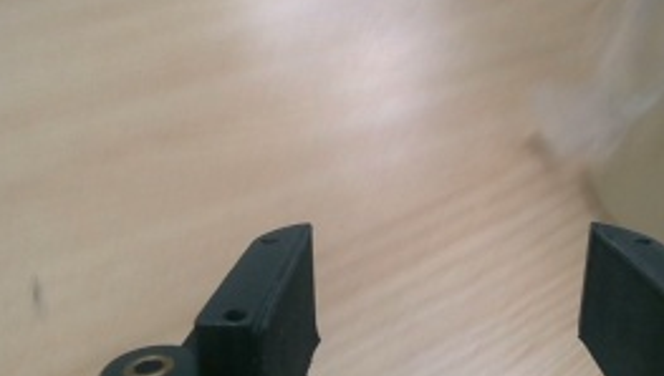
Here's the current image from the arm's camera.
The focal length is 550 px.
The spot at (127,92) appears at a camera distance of 30 cm.
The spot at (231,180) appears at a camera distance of 26 cm.
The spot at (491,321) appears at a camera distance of 20 cm.
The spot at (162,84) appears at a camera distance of 31 cm.
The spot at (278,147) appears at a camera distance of 27 cm.
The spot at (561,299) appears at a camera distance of 20 cm.
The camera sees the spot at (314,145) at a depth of 27 cm.
